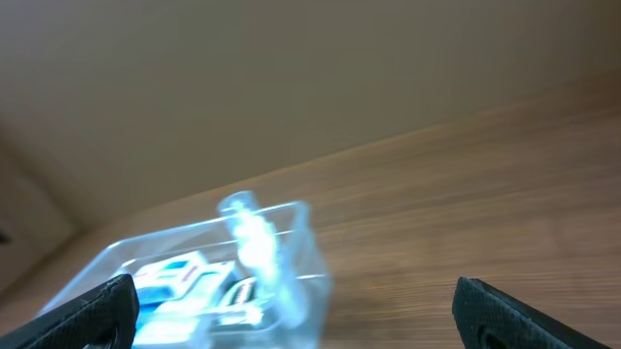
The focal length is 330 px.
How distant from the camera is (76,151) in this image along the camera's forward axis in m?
0.794

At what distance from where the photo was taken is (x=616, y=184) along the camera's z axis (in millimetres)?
319

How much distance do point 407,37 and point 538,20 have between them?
17.9 centimetres

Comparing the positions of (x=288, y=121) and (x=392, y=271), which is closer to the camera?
(x=392, y=271)

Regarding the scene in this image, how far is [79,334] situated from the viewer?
6.9 cm

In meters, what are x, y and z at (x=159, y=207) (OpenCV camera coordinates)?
(-0.384, 0.083, 0.830)

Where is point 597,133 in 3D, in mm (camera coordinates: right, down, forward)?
(337, -48, 391)

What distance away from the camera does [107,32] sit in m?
0.610

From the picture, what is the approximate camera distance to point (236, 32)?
563mm

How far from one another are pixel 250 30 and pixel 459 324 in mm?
564

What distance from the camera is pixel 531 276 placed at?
275 millimetres

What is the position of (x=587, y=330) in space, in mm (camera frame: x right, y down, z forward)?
(188, 106, 227)

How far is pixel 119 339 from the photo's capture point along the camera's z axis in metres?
0.084

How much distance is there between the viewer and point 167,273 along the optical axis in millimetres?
371

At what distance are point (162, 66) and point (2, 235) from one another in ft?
1.242

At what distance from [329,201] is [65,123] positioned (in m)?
0.668

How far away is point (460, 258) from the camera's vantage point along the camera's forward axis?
1.050 ft

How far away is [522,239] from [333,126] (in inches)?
15.00

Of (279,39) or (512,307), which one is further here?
(279,39)

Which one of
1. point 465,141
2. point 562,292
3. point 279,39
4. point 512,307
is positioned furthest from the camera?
point 279,39

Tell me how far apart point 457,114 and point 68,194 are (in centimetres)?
98.3

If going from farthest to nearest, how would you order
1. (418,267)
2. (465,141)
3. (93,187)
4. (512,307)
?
(93,187) > (465,141) > (418,267) > (512,307)

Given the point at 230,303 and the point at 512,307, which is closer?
the point at 512,307
